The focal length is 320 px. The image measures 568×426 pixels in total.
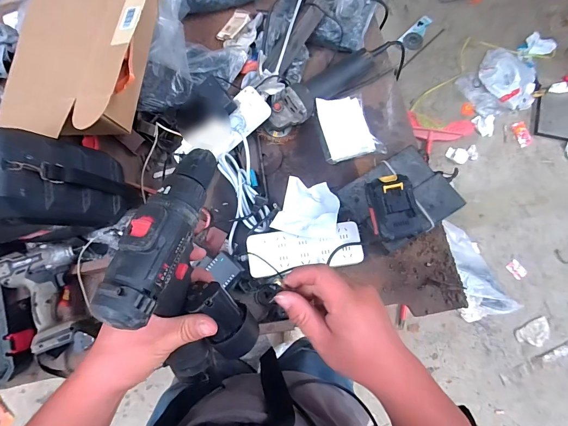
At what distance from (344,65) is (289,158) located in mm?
231

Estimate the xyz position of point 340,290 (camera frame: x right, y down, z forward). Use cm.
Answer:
(5.0, 6.8, 27.6)

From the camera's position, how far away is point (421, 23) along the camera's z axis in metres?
1.464

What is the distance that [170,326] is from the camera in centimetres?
28.6

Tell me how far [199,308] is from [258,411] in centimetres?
17.4

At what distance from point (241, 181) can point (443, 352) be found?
1.168 meters

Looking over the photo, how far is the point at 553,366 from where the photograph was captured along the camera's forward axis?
1194 millimetres

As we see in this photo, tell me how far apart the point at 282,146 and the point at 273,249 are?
0.783 ft

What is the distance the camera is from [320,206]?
67.4 cm

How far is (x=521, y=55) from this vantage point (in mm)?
1385

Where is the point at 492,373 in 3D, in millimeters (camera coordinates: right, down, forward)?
(817, 631, 1245)

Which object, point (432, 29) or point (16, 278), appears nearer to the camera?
point (16, 278)

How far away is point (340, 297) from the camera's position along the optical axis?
27.5 centimetres

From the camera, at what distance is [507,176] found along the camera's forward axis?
4.088ft

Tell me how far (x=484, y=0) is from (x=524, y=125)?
0.612 m

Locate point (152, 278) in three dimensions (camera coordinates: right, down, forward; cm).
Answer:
(-10.4, 5.2, 25.2)

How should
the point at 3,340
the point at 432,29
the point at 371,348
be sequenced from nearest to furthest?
1. the point at 371,348
2. the point at 3,340
3. the point at 432,29

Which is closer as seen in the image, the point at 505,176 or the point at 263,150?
the point at 263,150

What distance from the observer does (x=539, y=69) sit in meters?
1.359

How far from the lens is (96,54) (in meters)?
0.563

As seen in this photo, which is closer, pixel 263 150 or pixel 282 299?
pixel 282 299

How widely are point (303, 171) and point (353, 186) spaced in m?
0.121

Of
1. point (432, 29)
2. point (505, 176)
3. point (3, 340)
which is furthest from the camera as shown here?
point (432, 29)
